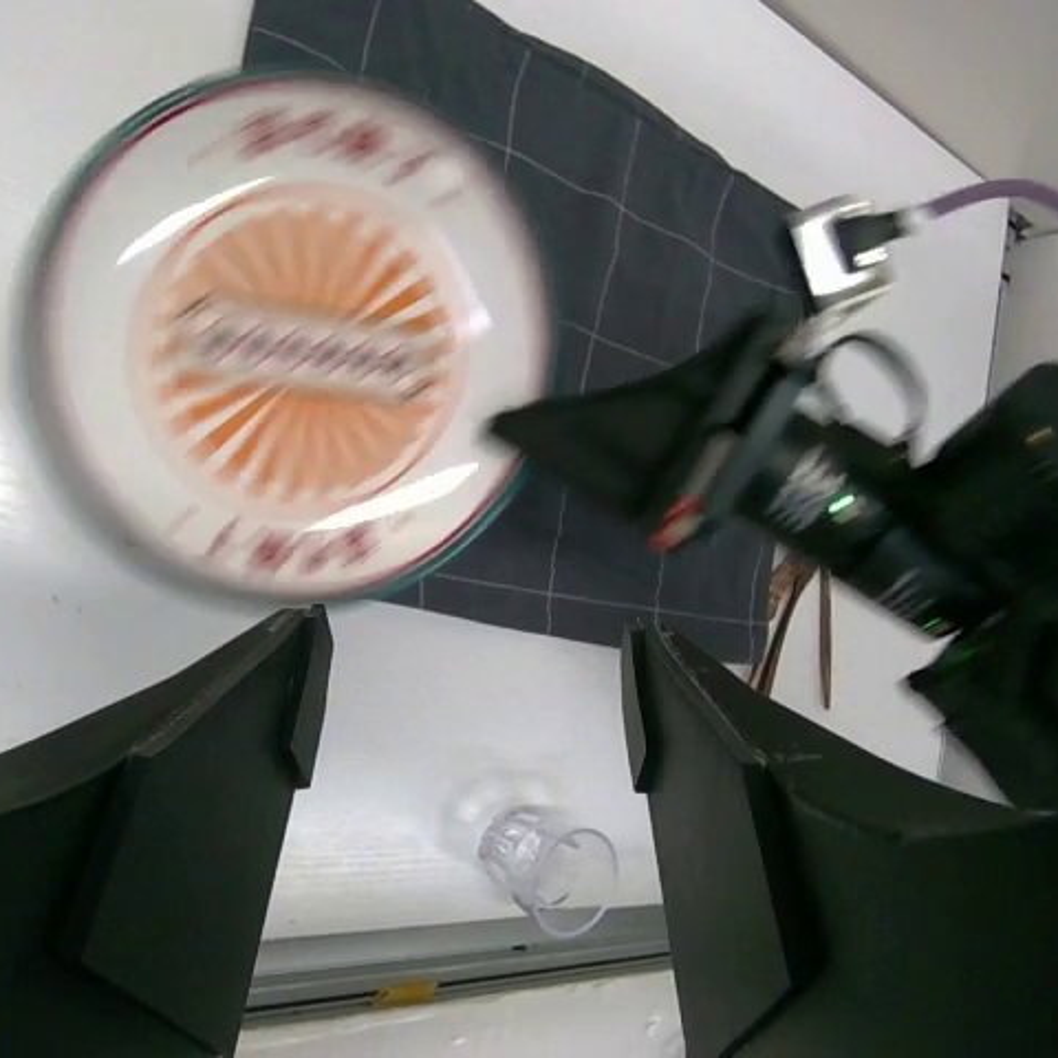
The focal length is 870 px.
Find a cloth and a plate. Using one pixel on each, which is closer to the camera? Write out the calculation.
Cloth: pixel (660, 236), depth ≈ 60.6 cm
Plate: pixel (287, 318), depth ≈ 33.0 cm
Depths: 33.0 < 60.6
Answer: plate
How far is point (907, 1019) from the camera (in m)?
0.054
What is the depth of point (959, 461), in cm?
30.3
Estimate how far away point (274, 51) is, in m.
0.450
